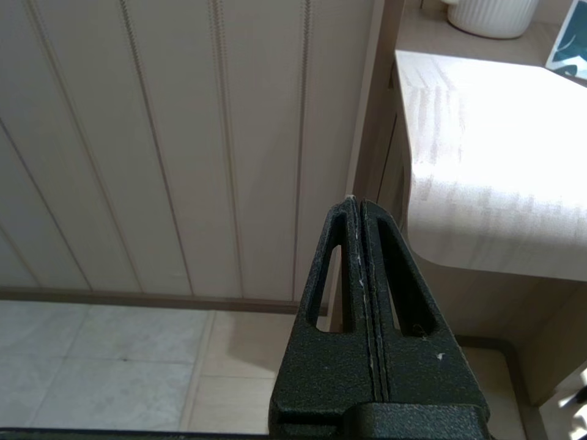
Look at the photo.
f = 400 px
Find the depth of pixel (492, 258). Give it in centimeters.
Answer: The camera is separated from pixel (492, 258) by 30.0 centimeters.
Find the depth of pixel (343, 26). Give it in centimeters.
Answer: The camera is separated from pixel (343, 26) by 51.3 centimeters.
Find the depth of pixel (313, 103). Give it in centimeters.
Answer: The camera is separated from pixel (313, 103) by 59.9 centimeters.
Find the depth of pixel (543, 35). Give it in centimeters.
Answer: The camera is separated from pixel (543, 35) by 44.4 centimeters.
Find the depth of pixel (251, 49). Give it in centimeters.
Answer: The camera is separated from pixel (251, 49) by 54.9 centimeters.
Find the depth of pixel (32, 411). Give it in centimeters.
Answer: The camera is separated from pixel (32, 411) by 88.5 centimeters.
